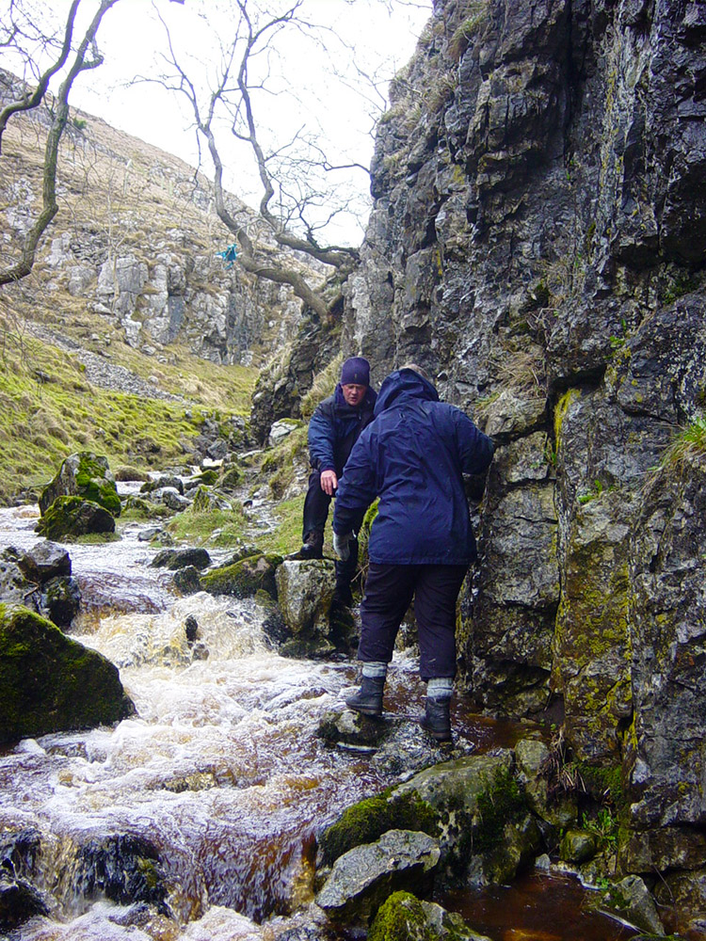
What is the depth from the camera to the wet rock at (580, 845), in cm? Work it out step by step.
Edge pixels: (559, 847), (596, 847)
True span parallel to the image plane ≈ 21.6 cm
Span in the image = 596 - 559 = 37 px
Focal length ≈ 660 px
Distance from the camera = focal length · true span / span in the image = 660 · 21.6 / 37 = 385.3 cm
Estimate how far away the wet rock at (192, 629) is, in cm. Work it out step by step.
Edge pixels: (190, 615), (191, 643)
True span parallel to the image plane ≈ 33.5 cm
Span in the image = √((191 - 190)² + (643 - 615)²) = 28 px
Distance from the camera = focal length · true span / span in the image = 660 · 33.5 / 28 = 789.6 cm
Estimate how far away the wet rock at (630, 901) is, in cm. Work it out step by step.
Edge pixels: (629, 875), (660, 936)
True span parallel to the image plane ≈ 34.8 cm
Span in the image = √((660 - 629)² + (936 - 875)²) = 68 px
Distance from the camera = focal length · true span / span in the image = 660 · 34.8 / 68 = 337.8 cm
